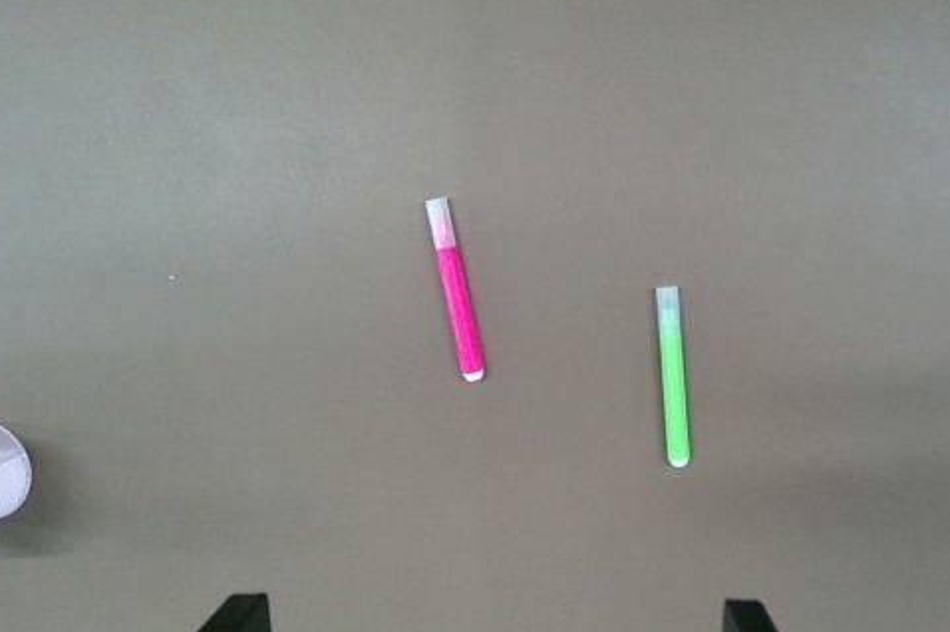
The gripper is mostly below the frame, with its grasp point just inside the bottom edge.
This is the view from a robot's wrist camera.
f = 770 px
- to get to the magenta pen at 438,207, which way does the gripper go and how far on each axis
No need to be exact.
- 69 millimetres to the left, 108 millimetres up and 404 millimetres forward
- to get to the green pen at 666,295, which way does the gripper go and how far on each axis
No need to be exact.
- 95 millimetres to the right, 45 millimetres up and 398 millimetres forward
